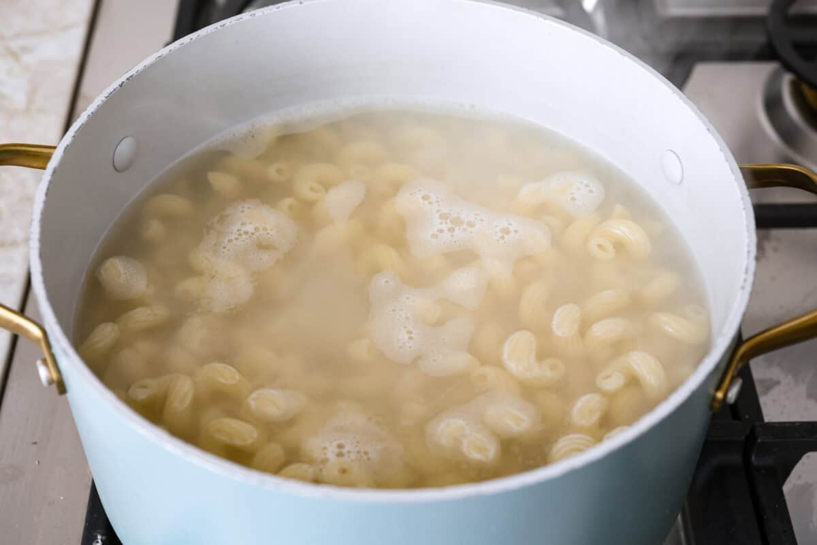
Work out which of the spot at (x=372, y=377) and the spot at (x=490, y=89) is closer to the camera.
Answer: spot at (x=372, y=377)
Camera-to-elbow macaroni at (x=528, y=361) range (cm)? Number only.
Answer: 54
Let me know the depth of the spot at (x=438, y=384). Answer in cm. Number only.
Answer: 54
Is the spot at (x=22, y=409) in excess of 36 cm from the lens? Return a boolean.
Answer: true
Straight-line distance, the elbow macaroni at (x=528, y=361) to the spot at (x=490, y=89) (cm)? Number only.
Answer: 14
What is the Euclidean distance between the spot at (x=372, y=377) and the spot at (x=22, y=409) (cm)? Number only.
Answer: 17
